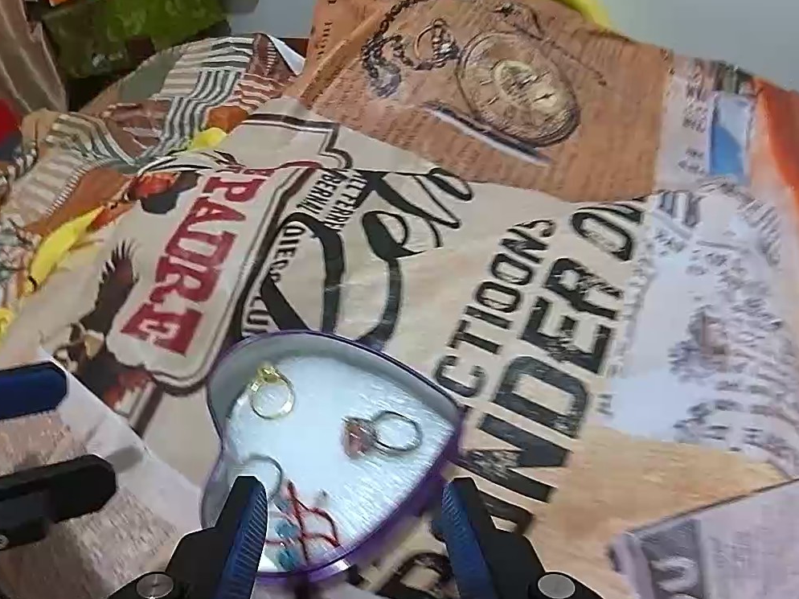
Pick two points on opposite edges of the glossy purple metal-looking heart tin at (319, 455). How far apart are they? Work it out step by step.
Real size ≈ 8.9 cm
Opposite edges: (219, 452), (454, 460)
Apparent size = sqrt((454 - 219)^2 + (460 - 452)^2) = 235 px
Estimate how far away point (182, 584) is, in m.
0.078
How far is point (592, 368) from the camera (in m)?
0.206
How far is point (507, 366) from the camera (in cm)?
21.5
